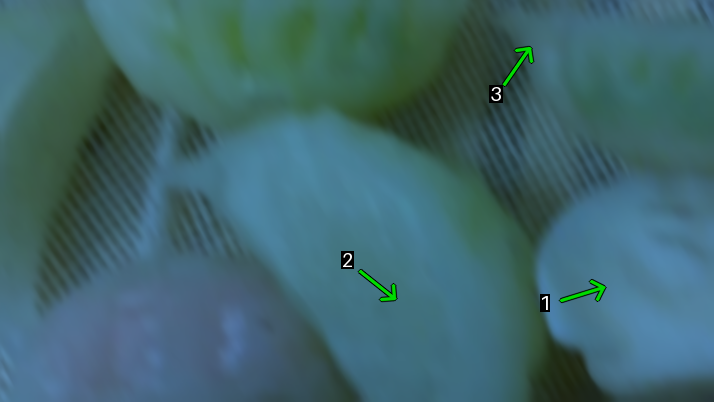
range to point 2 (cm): 10.4
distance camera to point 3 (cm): 12.3
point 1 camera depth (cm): 10.8
